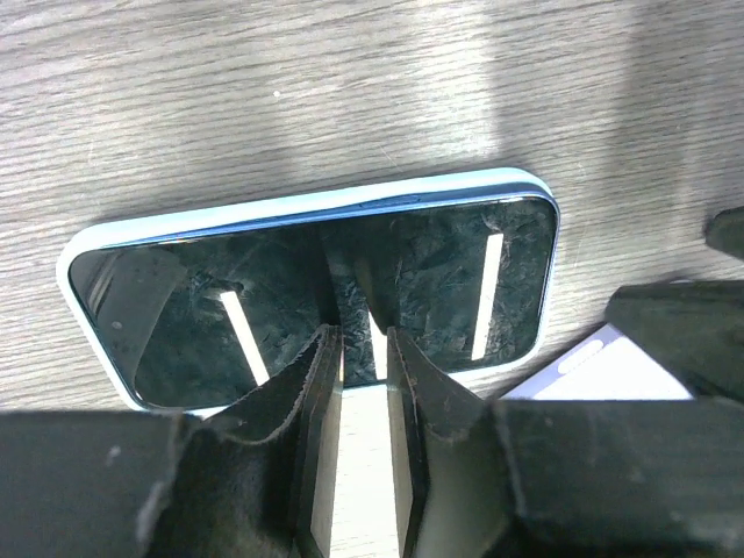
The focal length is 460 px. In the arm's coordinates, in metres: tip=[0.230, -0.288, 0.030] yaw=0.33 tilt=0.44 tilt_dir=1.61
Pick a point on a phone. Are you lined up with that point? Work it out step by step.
Phone: at (198, 302)
Where the gripper would land: (360, 329)
Error right in the picture ~ -0.050 m
Error up in the picture ~ 0.013 m
Picture right, in the arm's axes = (cos(yaw), sin(yaw)) = (cos(0.33), sin(0.33)) = (0.946, 0.324)
Picture up, in the arm's axes = (-sin(yaw), cos(yaw)) = (-0.324, 0.946)
Move = error right * picture right + error up * picture up = -0.050 * (0.946, 0.324) + 0.013 * (-0.324, 0.946) = (-0.052, -0.004) m
Target = tip + move = (0.230, -0.288) + (-0.052, -0.004) = (0.178, -0.292) m
Length of the move = sqrt((-0.052)**2 + (-0.004)**2) = 0.052 m
Lined up (within 0.02 m)? 0.052 >= 0.02, so no
